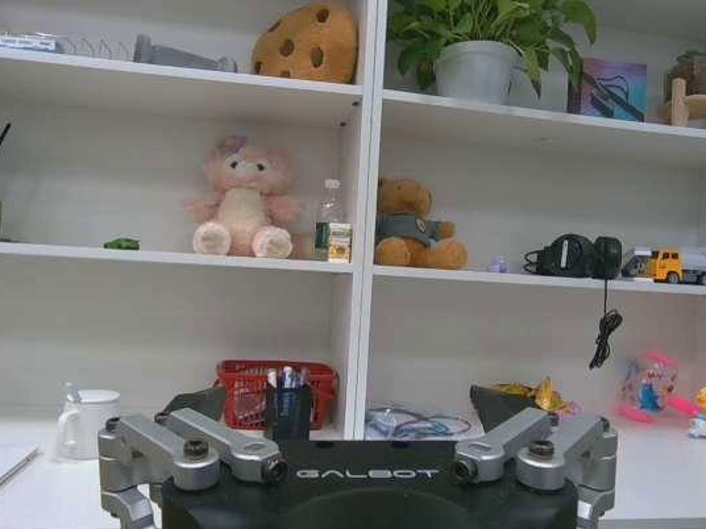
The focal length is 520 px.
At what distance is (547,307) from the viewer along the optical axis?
4.411 ft

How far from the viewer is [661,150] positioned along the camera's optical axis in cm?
129.0

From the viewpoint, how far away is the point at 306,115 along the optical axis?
44.51 inches

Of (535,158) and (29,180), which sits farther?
(535,158)

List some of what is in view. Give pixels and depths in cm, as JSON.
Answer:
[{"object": "red basket", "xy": [239, 388], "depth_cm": 100.4}, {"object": "pens", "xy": [290, 379], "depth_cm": 99.3}]

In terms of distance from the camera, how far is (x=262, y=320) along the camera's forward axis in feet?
3.916

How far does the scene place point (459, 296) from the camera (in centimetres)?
129.5

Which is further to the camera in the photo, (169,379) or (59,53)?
(169,379)

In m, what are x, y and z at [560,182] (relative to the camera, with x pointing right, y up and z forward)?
(0.532, 0.211, 1.363)

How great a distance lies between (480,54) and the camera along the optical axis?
3.507ft

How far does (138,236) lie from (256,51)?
489 millimetres

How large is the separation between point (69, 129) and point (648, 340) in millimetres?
1526

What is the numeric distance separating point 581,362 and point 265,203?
0.908 m

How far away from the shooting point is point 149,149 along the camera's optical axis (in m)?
1.151

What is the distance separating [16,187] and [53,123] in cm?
16.4

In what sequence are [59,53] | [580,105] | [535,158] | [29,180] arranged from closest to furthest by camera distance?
[59,53]
[29,180]
[580,105]
[535,158]

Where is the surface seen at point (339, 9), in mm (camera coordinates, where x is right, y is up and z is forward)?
(-30, 536, 1096)

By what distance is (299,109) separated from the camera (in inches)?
43.37
